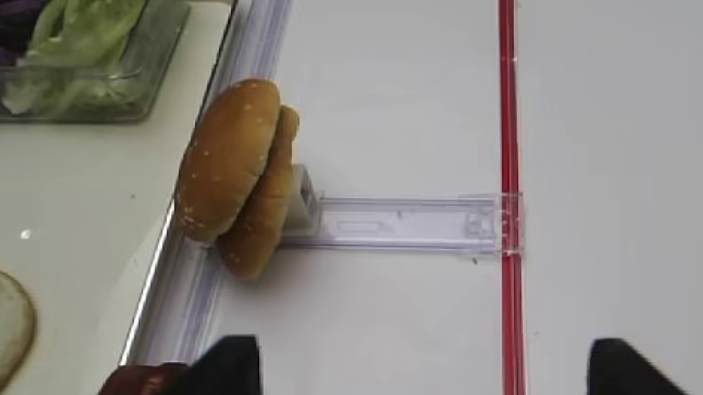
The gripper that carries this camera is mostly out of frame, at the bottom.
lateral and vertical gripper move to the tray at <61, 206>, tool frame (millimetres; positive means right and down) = -205, 86
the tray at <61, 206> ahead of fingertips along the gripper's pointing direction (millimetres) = 286
